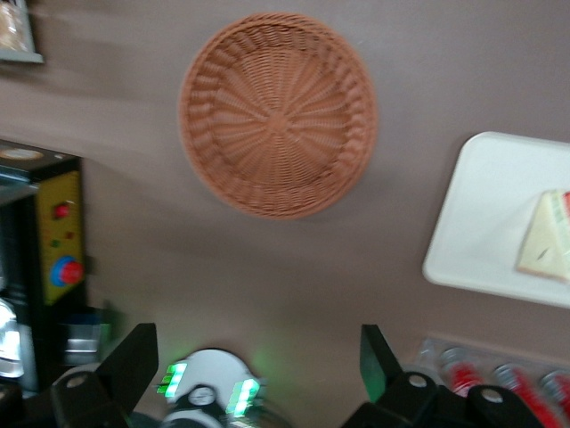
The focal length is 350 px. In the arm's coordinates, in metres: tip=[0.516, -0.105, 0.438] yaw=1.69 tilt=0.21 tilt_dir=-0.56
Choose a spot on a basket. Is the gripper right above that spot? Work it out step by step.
Basket: pixel (277, 113)
Where the gripper would land: (312, 166)
Gap right in the image ~ -0.056 m
Gap up in the image ~ 0.082 m
Image right, in the arm's axes = (cos(yaw), sin(yaw)) = (cos(1.69), sin(1.69)) = (-0.119, 0.993)
Image up, in the arm's axes = (-sin(yaw), cos(yaw)) = (-0.993, -0.119)
Move = gap right * image right + gap up * image up = -0.056 * (-0.119, 0.993) + 0.082 * (-0.993, -0.119) = (-0.075, -0.065) m
Goal = tip + move = (0.516, -0.105) + (-0.075, -0.065) = (0.441, -0.170) m
Distance to move = sqrt((-0.075)**2 + (-0.065)**2) = 0.099 m
Lined up (within 0.02 m)? 0.099 >= 0.02, so no
